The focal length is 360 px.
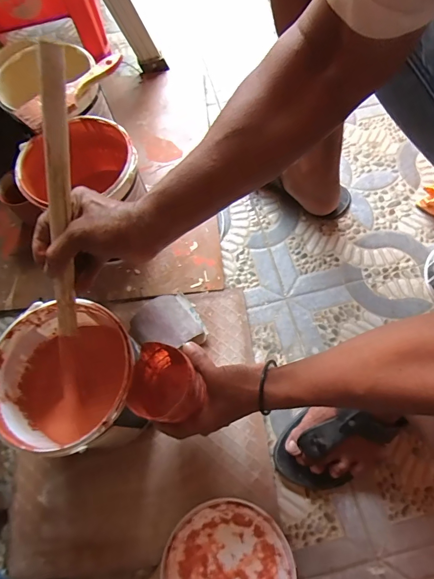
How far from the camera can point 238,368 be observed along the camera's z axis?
44.0 cm

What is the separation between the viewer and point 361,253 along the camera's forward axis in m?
0.678

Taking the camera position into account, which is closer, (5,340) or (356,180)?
(5,340)

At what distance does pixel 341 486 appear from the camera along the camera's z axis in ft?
1.739

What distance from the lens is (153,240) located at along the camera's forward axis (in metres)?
0.389

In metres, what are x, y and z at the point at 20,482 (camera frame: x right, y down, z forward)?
(-0.304, 0.298, 0.561)

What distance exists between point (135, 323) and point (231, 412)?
25.7 centimetres

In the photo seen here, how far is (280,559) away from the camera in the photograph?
19.16 inches

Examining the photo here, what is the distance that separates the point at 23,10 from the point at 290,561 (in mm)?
1094

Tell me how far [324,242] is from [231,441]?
1.283 ft

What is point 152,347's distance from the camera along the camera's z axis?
18.53 inches

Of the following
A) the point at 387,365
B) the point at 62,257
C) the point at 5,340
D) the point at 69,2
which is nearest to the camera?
the point at 387,365

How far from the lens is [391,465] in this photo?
0.538m

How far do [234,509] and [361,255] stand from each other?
475 millimetres

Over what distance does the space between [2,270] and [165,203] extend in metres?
0.490

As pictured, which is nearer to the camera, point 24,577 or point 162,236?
point 162,236

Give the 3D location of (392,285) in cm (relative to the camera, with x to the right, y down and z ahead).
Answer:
(31.4, -0.6, 65.0)

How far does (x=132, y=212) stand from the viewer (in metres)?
0.376

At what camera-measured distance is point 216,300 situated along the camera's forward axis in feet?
2.121

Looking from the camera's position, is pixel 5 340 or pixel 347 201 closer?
pixel 5 340

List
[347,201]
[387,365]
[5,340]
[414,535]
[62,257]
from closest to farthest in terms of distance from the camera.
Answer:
[387,365]
[62,257]
[5,340]
[414,535]
[347,201]

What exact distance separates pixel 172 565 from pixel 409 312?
533mm

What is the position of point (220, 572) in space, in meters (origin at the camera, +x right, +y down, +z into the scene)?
(0.005, 0.381, 0.491)
